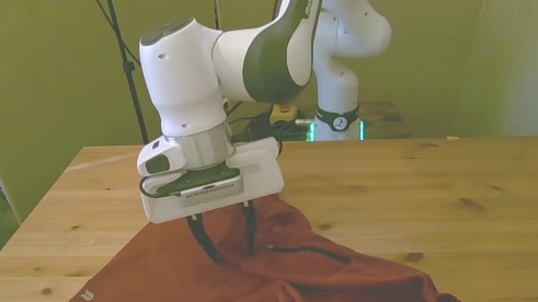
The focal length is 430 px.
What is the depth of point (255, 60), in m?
0.510
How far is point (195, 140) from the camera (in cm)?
53.4
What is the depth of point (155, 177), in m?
0.565
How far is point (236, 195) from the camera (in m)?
0.604
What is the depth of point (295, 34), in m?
0.525
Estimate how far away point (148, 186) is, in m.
0.570
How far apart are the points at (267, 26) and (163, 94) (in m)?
0.155
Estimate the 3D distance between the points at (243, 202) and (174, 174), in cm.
11.2
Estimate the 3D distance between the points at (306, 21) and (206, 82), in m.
0.156
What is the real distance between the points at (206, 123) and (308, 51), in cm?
15.9
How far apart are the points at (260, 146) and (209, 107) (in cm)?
9.1
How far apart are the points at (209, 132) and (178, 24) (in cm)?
13.3
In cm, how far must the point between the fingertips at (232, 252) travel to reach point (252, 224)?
6.3
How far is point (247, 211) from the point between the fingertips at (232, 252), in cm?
8.1
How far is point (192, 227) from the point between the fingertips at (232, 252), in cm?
8.3
